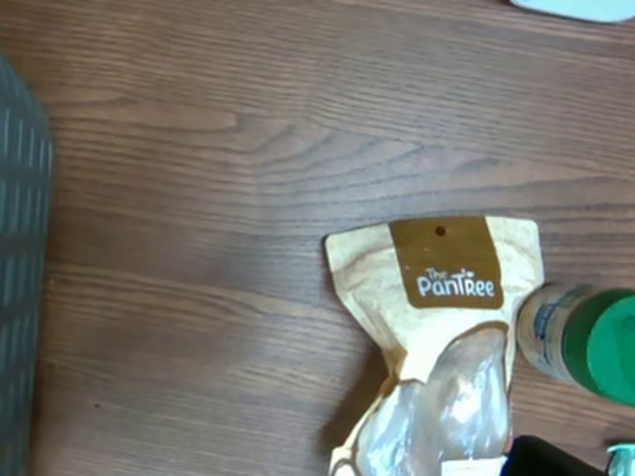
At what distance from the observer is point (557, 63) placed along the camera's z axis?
43.4 cm

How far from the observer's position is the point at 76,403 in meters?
0.386

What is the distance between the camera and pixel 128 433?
0.391 m

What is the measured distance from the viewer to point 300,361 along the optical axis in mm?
408

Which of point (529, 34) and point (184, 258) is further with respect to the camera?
point (529, 34)

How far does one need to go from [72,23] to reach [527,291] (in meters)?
0.368

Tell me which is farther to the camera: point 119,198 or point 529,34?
point 529,34

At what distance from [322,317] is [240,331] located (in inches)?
2.34

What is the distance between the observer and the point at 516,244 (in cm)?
41.8

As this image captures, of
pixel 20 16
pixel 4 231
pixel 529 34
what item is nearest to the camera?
pixel 4 231

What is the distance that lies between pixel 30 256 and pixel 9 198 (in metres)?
0.055

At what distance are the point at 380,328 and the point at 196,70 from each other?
0.217 meters

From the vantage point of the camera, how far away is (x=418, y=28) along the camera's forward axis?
42.0 cm

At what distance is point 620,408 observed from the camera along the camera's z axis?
0.441 m

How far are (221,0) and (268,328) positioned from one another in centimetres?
23.4

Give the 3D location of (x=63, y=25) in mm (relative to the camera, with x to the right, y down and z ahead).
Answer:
(-180, -151, 385)

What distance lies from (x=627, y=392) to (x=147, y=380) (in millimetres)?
299

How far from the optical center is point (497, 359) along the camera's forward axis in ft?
1.329

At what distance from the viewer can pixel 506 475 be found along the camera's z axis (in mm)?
100

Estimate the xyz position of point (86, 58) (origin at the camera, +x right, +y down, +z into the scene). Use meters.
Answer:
(-0.164, -0.128, 0.387)

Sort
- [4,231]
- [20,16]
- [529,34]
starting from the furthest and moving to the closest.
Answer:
1. [529,34]
2. [20,16]
3. [4,231]

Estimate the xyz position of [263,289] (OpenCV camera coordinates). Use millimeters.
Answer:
(-40, 37, 405)

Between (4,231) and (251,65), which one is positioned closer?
(4,231)
